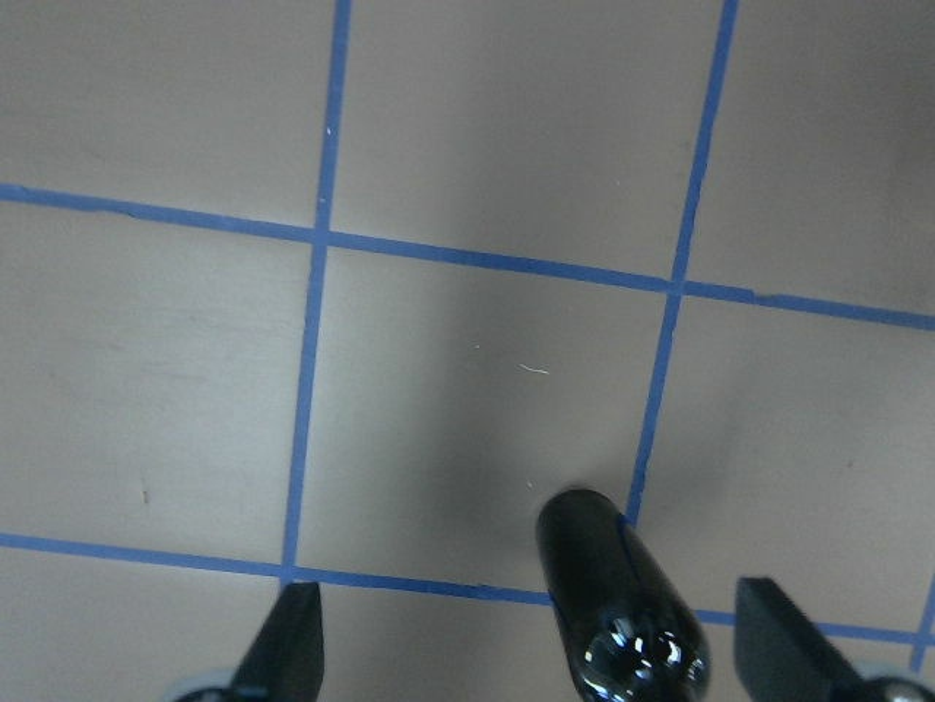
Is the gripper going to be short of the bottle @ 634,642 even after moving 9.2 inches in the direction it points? no
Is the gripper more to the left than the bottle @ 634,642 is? yes
